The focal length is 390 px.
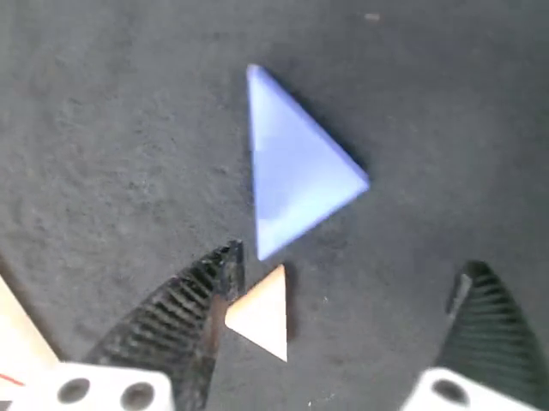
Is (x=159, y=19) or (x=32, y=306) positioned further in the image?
(x=32, y=306)

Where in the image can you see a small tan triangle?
(262, 312)

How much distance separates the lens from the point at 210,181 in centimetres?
13.4

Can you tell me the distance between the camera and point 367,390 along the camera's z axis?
196 millimetres

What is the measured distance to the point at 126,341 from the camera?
85mm

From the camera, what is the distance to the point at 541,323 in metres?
0.164

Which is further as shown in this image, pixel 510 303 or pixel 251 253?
pixel 251 253

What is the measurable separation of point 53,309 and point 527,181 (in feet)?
0.635

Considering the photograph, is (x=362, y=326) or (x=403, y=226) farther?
(x=362, y=326)

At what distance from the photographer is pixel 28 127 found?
126mm

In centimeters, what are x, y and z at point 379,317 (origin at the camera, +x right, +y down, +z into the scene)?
(4.7, 5.0, 16.7)

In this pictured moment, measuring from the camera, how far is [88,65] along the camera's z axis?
0.114m

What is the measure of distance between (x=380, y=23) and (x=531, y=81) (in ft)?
0.155

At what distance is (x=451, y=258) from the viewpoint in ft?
0.483

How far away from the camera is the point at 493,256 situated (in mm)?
146

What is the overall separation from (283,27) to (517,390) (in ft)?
0.325

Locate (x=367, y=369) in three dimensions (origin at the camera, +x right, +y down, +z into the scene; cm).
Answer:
(4.7, 8.1, 18.7)

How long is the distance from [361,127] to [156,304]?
0.078m

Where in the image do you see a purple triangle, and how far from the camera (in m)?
(296, 168), 0.124 m
